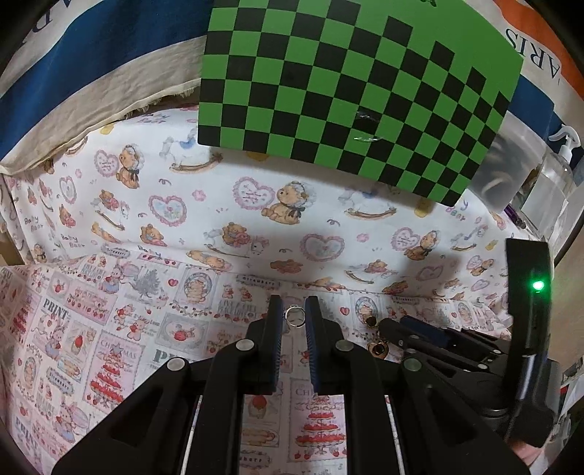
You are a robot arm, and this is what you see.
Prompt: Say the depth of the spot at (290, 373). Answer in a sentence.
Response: In camera coordinates, the spot at (290, 373) has a depth of 159 millimetres.

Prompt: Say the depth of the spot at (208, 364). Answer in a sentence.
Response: In camera coordinates, the spot at (208, 364) has a depth of 72 millimetres.

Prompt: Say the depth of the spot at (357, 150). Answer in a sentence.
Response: In camera coordinates, the spot at (357, 150) has a depth of 108 millimetres.

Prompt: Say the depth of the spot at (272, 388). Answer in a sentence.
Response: In camera coordinates, the spot at (272, 388) has a depth of 66 millimetres.

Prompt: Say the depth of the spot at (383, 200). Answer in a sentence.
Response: In camera coordinates, the spot at (383, 200) has a depth of 153 millimetres.

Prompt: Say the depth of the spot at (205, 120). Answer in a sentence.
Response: In camera coordinates, the spot at (205, 120) has a depth of 99 millimetres.

